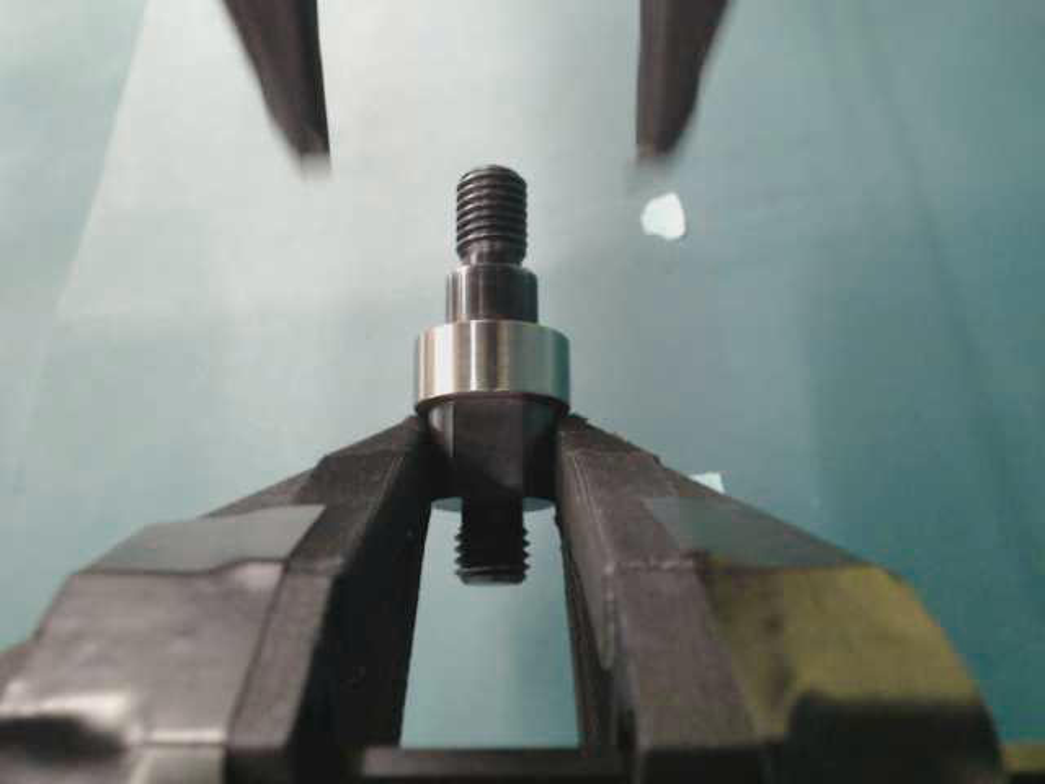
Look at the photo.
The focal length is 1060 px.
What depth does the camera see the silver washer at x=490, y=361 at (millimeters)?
I'd estimate 154 mm.
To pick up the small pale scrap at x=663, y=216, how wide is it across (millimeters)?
12 mm or so.
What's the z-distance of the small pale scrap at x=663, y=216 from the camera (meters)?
It's roughly 0.284 m from the lens.
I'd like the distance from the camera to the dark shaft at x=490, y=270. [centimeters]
Around 15.9 cm.
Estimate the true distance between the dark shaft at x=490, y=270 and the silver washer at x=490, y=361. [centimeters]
Around 1.5 cm, point to point.
